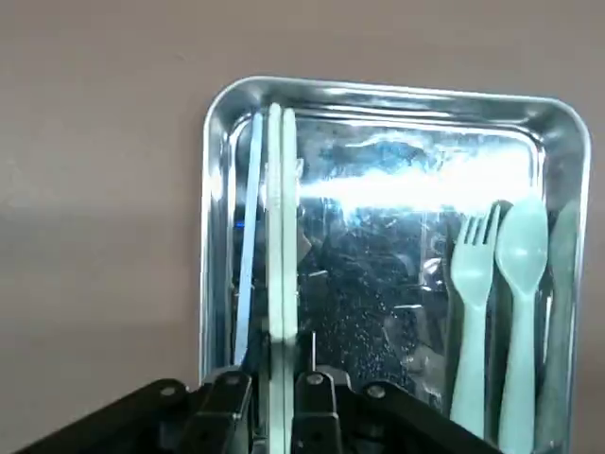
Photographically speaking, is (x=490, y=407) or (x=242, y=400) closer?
(x=242, y=400)

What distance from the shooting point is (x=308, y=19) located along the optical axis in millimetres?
198

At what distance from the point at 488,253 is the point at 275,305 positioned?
124mm

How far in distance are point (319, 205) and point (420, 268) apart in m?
0.066

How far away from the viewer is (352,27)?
201mm

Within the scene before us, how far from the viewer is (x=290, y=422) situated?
146 millimetres

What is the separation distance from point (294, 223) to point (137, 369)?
0.123 meters

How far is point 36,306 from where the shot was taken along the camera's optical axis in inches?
7.42

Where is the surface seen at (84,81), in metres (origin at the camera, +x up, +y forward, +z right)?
(0.077, 0.187, -0.113)

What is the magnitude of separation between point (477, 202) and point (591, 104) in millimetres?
96

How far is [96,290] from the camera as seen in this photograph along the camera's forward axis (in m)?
0.191

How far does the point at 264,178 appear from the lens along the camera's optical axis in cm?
19.1

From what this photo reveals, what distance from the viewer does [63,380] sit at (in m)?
0.191

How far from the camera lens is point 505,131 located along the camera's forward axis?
20.7cm

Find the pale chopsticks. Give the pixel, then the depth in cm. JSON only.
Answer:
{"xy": [276, 236], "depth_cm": 15.1}

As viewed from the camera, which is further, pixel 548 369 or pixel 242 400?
pixel 548 369

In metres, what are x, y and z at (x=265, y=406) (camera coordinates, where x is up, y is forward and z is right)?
(-0.069, 0.145, -0.015)
